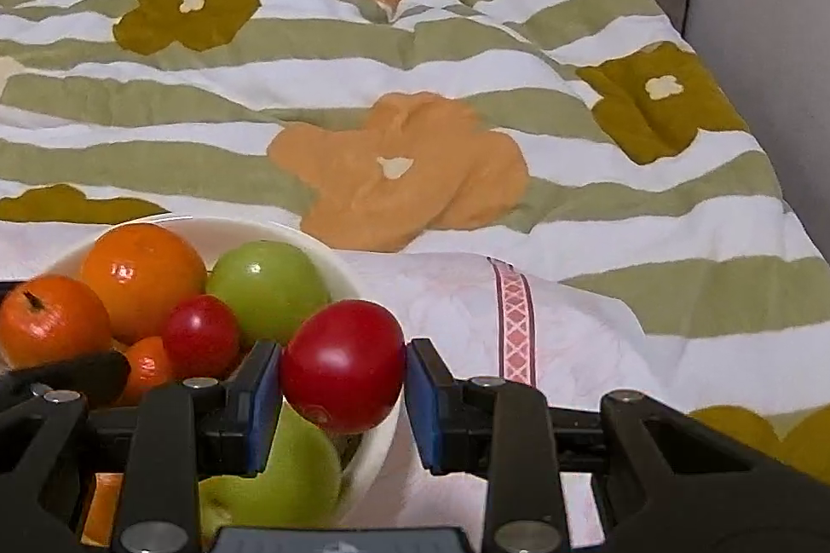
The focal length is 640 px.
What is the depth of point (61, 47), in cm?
92.2
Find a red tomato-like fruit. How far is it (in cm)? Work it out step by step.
Pixel: (342, 365)
Endpoints: (307, 419), (389, 311)
Size in pixels = √((389 - 307)² + (419 - 311)²) = 136 px
Real size ≈ 3.0 cm
Distance = focal length × real size / size in pixels = 640 × 3.0 / 136 = 14.1 cm
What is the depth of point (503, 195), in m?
0.630
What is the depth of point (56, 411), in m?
0.086
